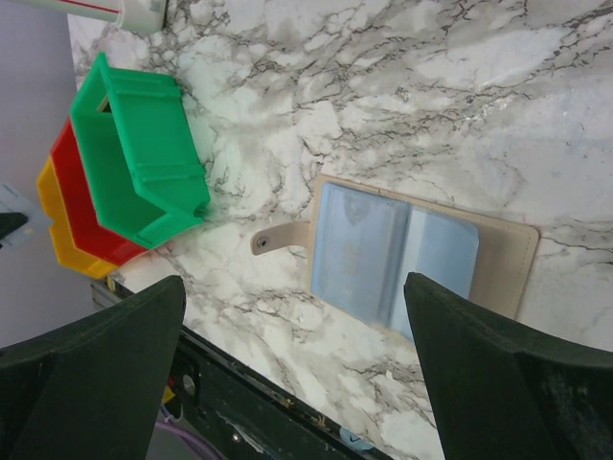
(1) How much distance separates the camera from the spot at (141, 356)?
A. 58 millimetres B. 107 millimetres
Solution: B. 107 millimetres
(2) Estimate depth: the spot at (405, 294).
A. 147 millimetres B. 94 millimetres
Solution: A. 147 millimetres
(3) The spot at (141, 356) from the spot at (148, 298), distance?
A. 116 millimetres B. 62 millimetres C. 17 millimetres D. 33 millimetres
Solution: C. 17 millimetres
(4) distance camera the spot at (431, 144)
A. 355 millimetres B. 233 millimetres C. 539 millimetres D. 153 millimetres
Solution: B. 233 millimetres
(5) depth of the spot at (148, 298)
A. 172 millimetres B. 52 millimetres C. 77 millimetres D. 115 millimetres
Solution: D. 115 millimetres
